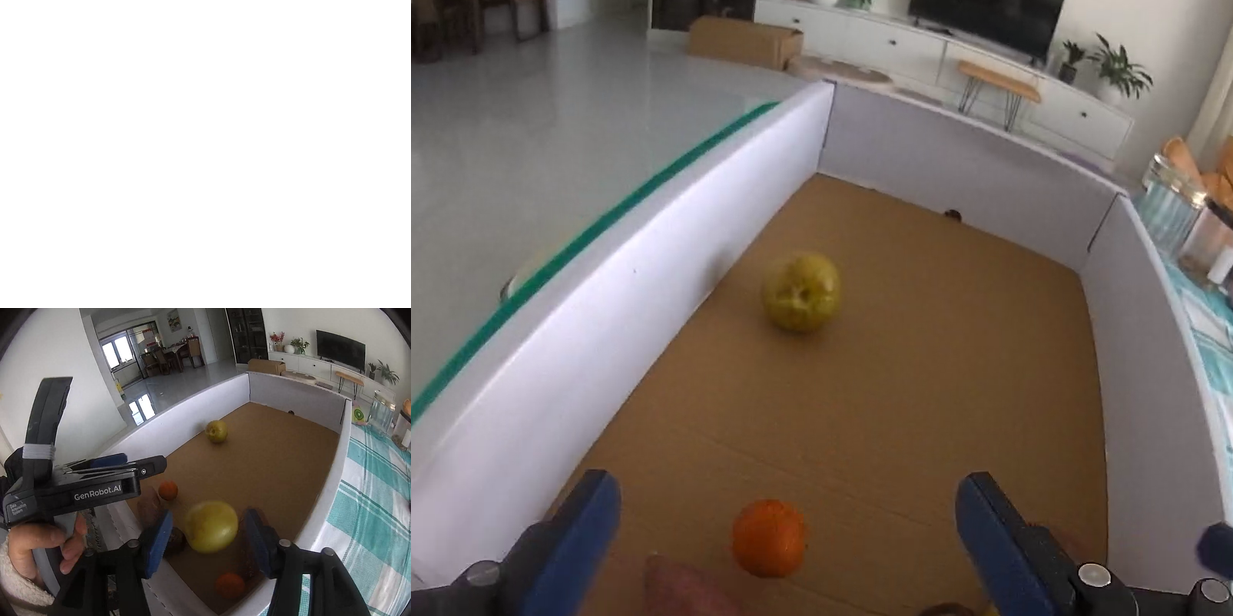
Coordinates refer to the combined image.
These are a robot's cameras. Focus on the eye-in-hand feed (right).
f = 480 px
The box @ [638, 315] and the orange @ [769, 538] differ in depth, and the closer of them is the orange.
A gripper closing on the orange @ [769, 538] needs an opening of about 3.0 centimeters.
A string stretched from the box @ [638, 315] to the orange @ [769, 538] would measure 12.0 centimeters.
